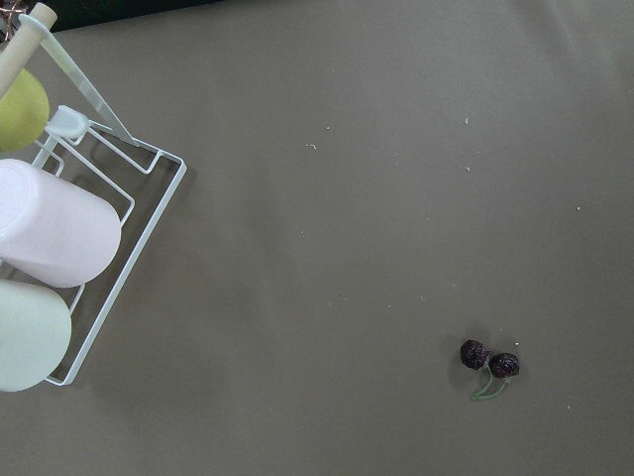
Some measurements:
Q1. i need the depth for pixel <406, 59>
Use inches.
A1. 19.8 inches, roughly.

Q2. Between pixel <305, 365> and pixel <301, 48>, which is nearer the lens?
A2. Pixel <305, 365>, it seems.

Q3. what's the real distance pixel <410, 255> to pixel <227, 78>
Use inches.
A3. approx 10.5 inches

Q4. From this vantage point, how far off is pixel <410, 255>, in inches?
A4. Around 17.6 inches.

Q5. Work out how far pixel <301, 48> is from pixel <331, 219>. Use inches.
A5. ~7.8 inches

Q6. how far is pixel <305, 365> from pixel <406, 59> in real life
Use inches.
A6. They're about 13.3 inches apart.

